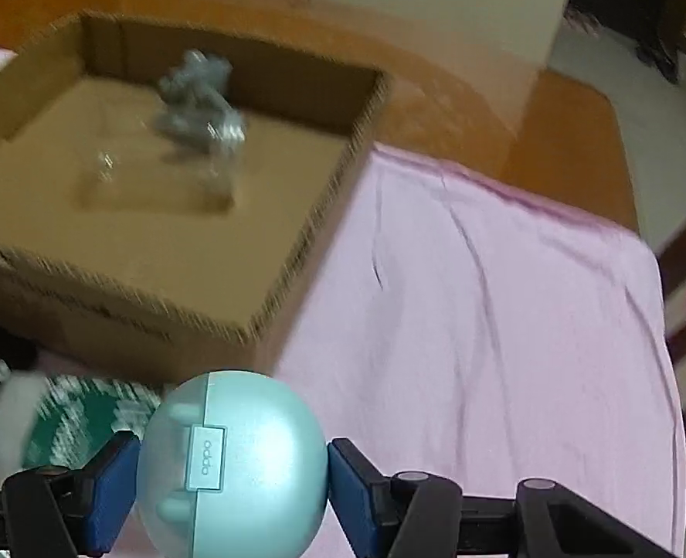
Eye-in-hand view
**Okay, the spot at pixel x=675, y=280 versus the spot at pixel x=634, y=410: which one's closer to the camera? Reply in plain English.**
Between the spot at pixel x=675, y=280 and the spot at pixel x=634, y=410, the one that comes first in depth is the spot at pixel x=634, y=410.

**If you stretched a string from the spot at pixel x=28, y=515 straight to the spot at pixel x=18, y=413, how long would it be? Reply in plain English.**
distance from the spot at pixel x=28, y=515 to the spot at pixel x=18, y=413 is roughly 0.160 m

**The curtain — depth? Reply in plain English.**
I can't spot any curtain.

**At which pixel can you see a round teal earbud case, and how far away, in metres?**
x=246, y=477, 0.119 m

